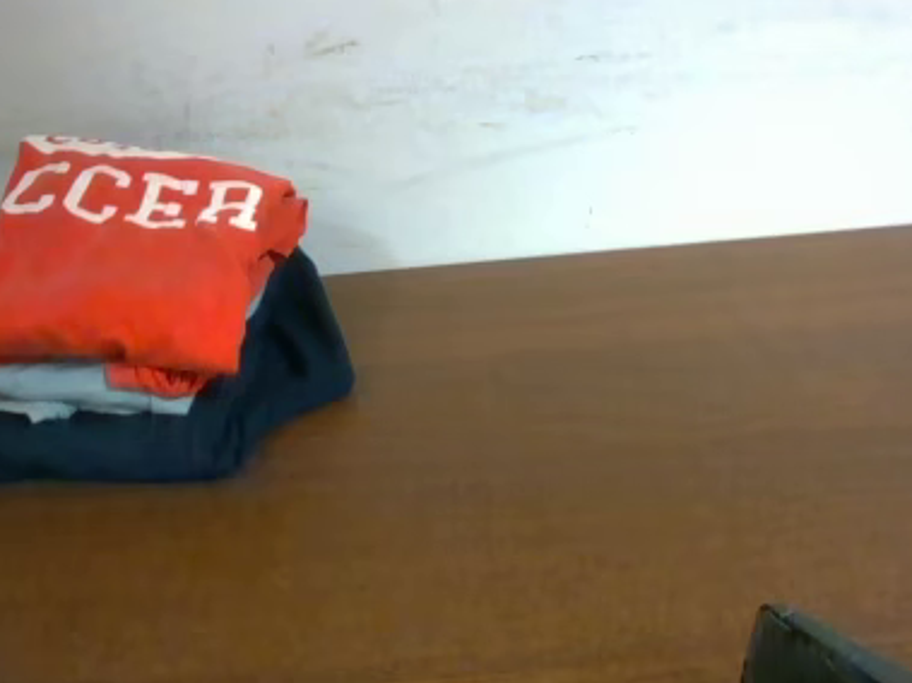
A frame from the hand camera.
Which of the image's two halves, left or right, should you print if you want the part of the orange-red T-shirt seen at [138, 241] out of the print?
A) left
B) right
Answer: B) right
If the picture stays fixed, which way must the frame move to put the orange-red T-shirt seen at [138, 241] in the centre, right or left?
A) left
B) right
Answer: A) left
